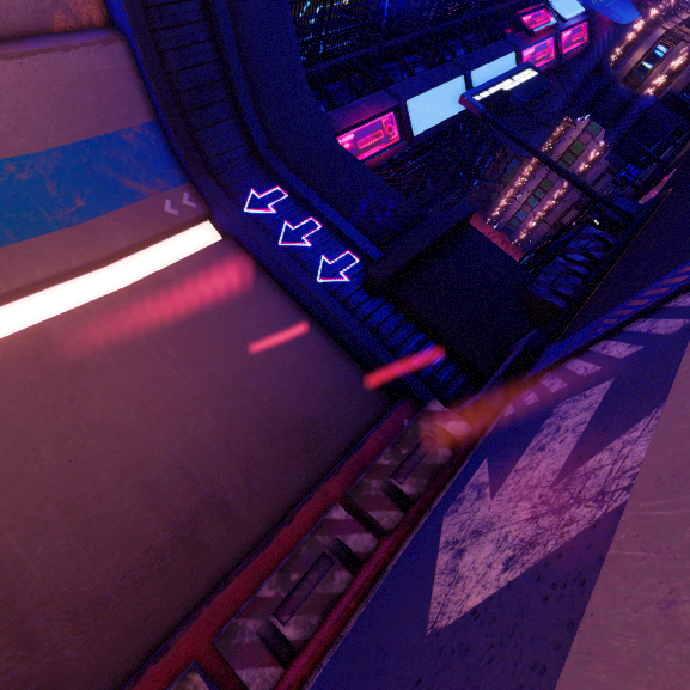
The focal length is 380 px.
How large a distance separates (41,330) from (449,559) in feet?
27.9

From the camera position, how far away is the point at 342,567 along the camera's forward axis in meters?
5.58

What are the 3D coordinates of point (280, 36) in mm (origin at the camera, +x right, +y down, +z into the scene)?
(-1873, -8843, 11049)

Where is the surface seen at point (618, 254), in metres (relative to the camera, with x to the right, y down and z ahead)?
(7.18, -2.38, 10.36)

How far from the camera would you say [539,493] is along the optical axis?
3.61 meters

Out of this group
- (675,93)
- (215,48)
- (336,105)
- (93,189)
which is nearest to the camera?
(93,189)

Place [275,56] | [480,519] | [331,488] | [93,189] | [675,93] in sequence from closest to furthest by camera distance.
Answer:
[480,519]
[331,488]
[93,189]
[275,56]
[675,93]

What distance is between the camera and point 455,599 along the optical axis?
3.29 m

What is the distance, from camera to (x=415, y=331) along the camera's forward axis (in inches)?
380

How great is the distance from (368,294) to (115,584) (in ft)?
25.3

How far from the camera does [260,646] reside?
15.7ft

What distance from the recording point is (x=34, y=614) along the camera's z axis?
17.7 feet

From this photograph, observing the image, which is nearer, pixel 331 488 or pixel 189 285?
pixel 331 488

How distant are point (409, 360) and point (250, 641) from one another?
6222 millimetres

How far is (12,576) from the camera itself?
18.1 ft

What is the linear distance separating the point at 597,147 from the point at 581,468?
5068 centimetres

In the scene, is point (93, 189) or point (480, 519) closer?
point (480, 519)

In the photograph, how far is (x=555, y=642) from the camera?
2147 mm

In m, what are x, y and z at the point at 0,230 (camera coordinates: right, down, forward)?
(-7.11, -2.36, 7.68)

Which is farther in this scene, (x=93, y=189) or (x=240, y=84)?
(x=240, y=84)

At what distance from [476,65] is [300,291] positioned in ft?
54.9

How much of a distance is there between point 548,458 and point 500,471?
872 millimetres

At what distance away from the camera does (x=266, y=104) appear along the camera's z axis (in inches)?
442
